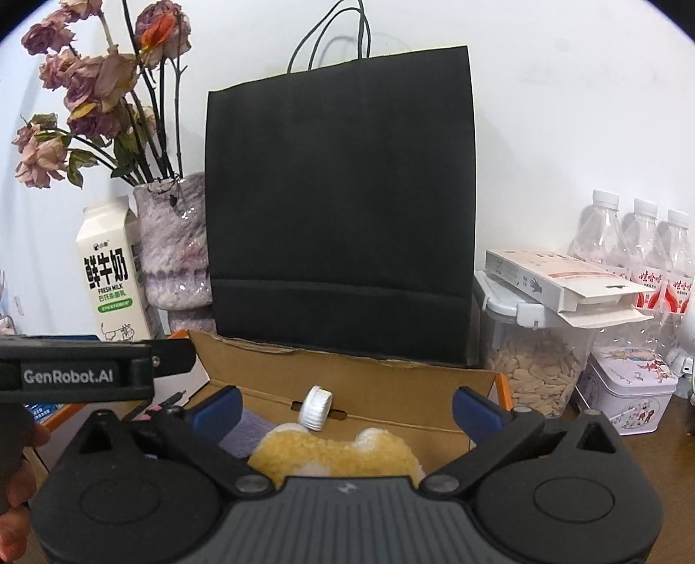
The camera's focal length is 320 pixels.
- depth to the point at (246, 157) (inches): 10.2
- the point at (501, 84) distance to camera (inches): 10.1
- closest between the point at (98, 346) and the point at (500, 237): point at (98, 346)
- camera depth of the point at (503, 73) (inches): 9.8
